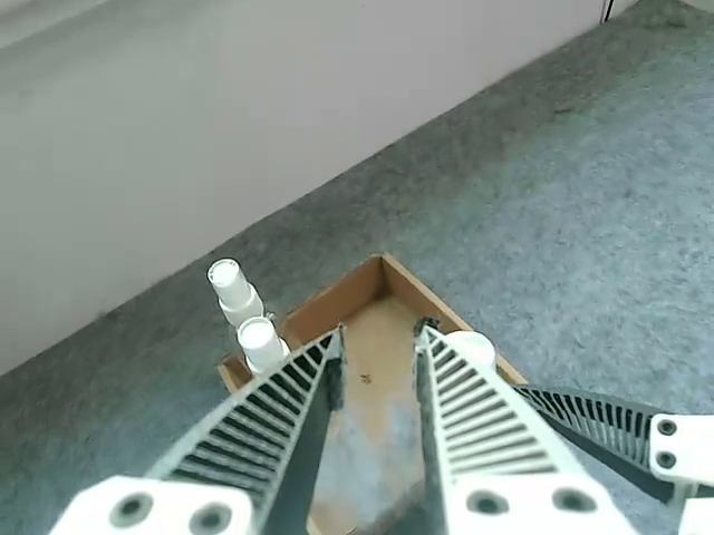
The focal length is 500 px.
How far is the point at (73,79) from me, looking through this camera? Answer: Approximately 36 centimeters.
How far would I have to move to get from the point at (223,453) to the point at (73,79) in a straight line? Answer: Approximately 37 centimeters.
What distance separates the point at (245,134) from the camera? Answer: Approximately 46 centimeters.
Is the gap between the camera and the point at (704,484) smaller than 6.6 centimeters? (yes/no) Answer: No.
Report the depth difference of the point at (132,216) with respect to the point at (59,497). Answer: Approximately 7 centimeters.
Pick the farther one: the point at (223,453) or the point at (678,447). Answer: The point at (678,447).
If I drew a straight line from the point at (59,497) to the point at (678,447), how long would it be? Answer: Approximately 40 centimeters.
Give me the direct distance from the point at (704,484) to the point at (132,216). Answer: Approximately 44 centimeters.
